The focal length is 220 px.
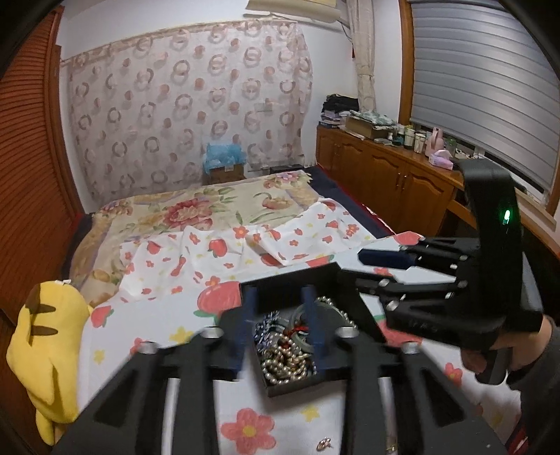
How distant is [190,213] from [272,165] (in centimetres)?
124.0

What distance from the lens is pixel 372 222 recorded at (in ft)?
3.079

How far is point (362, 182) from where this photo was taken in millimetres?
1659

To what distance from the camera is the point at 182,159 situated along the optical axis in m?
1.707

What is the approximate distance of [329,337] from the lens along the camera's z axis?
83 millimetres

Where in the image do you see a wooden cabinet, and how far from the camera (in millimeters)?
(396,182), 1321 millimeters

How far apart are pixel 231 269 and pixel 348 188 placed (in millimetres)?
1513

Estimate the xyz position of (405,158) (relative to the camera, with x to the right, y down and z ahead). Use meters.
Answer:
(0.842, -0.533, 1.186)

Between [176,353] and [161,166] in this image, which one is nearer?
[176,353]

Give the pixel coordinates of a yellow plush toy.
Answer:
(46, 347)

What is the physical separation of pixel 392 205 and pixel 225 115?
5.176 ft

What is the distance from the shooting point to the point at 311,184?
1273 mm

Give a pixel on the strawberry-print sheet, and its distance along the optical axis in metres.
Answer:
(168,305), 0.275 metres

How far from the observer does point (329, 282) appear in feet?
0.915

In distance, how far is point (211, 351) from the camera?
0.073 metres

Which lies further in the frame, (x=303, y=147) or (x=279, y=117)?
(x=303, y=147)

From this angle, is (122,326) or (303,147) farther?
(303,147)

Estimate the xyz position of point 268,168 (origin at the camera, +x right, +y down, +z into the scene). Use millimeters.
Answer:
(-107, -684, 2048)

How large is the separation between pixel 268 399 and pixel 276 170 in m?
2.014

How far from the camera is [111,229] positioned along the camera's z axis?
2.671 feet

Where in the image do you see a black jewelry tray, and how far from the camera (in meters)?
[287, 387], 0.163 meters
